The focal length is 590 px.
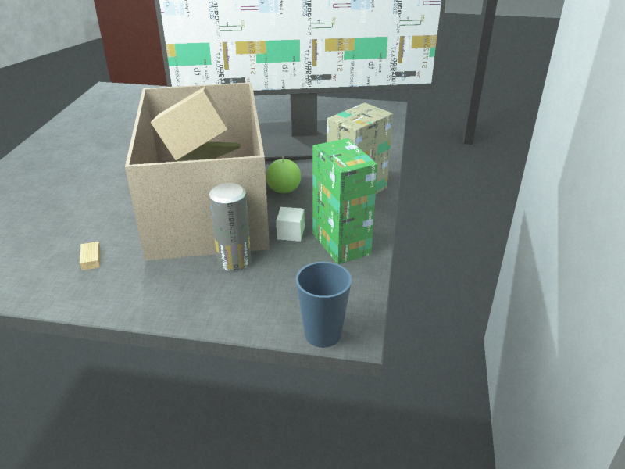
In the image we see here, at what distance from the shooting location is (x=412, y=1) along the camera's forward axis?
3.699ft

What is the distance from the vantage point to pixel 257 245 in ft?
3.132

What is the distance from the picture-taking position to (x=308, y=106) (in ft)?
4.072

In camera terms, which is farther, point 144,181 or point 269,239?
point 269,239

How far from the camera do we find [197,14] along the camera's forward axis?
110.0cm

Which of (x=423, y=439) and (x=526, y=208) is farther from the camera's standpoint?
(x=423, y=439)

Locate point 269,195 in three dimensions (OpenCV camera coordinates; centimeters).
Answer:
(-8.1, -7.4, 110.1)

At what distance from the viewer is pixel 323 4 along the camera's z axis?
1113 mm

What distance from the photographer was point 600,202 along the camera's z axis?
0.925m

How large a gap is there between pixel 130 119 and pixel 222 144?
0.509 m

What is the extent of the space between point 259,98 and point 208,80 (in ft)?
1.013

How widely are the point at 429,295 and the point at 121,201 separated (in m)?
1.260

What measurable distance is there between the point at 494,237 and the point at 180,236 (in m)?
1.692

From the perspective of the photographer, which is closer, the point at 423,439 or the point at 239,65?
the point at 239,65

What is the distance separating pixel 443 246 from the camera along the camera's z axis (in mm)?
2284

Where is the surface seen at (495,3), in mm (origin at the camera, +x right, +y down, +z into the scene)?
(806, -1016, 2585)

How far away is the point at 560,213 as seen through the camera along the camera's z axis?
1145 millimetres
